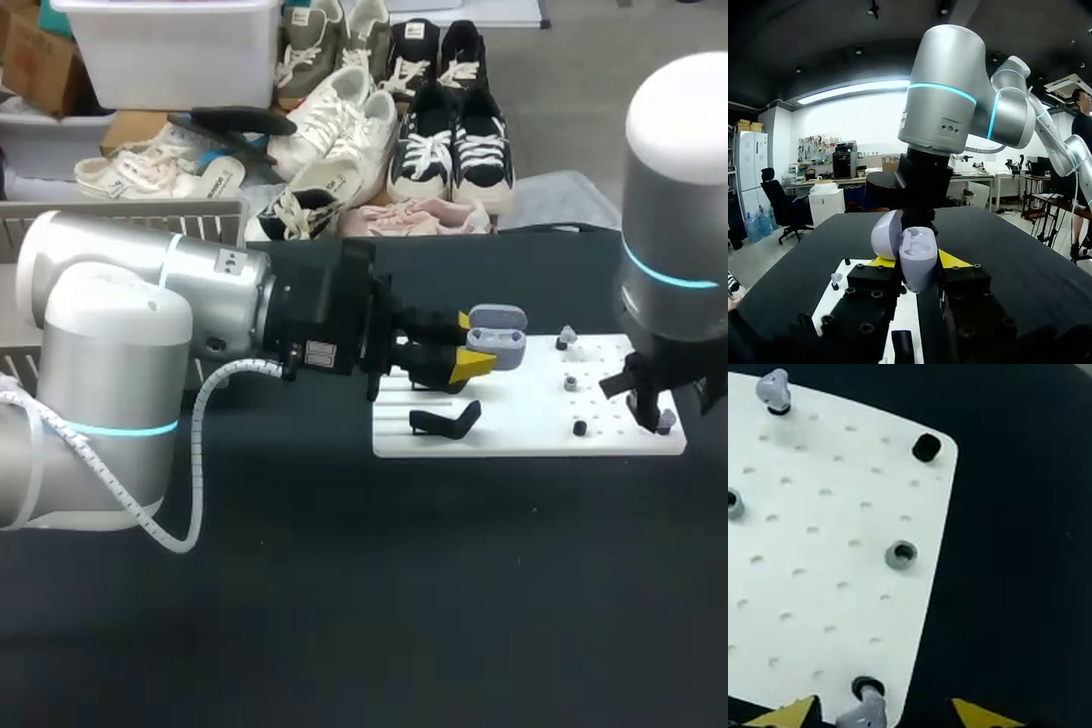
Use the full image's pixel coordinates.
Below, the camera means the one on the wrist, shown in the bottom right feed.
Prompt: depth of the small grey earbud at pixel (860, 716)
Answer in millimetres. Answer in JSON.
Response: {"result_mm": 100}

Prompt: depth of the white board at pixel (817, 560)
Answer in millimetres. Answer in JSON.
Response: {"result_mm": 140}

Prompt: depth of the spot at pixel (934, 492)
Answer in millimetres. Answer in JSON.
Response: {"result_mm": 169}

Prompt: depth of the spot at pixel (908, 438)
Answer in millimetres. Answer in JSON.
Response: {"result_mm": 173}

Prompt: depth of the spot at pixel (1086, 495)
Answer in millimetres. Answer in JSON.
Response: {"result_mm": 224}

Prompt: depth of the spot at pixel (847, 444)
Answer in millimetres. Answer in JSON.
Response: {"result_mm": 160}

